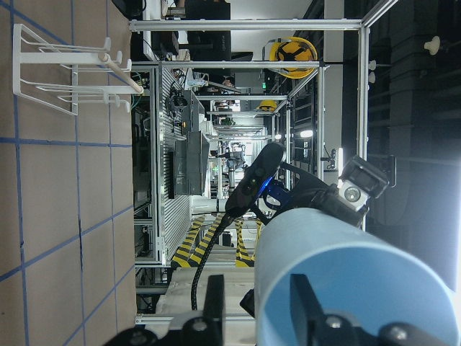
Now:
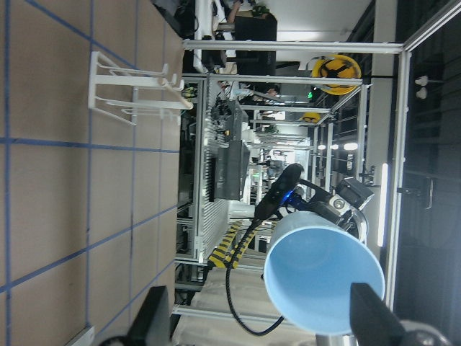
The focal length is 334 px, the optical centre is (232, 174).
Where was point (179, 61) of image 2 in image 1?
[126, 44]
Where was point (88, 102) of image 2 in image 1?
[13, 87]
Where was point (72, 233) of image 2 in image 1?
[0, 251]
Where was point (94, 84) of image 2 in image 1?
[18, 64]
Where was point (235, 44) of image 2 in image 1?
[186, 24]
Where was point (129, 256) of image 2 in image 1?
[80, 269]
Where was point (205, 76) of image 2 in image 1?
[157, 63]
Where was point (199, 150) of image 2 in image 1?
[154, 145]
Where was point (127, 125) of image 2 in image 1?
[66, 115]
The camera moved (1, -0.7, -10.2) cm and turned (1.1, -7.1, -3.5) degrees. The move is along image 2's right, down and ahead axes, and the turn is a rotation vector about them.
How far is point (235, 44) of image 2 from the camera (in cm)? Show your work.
Same point in image 1: (186, 24)
Lens distortion: small
Corrected for the turn = (186, 24) rotated by (-1.1, 7.1, 3.5) degrees = (237, 32)
Shift in y = 32 − 44 = -12 px
Pixels from centre = 32 − 174 = -142 px
Depth = (focal length × move down − pixels from centre × move ahead) ÷ shift = (334 × (-0.7) − (-142) × (-10.2)) ÷ (-12) = (-233.8 − 1448.4) ÷ (-12) = -1682.2 ÷ (-12) = 140.2 cm
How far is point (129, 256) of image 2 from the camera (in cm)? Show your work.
Same point in image 1: (80, 269)
Lens distortion: small
Corrected for the turn = (80, 269) rotated by (-1.1, 7.1, 3.5) degrees = (122, 263)
Shift in x = 122 − 129 = -7 px, too small to triangulate
Depth by eye ≈ 101.8 cm
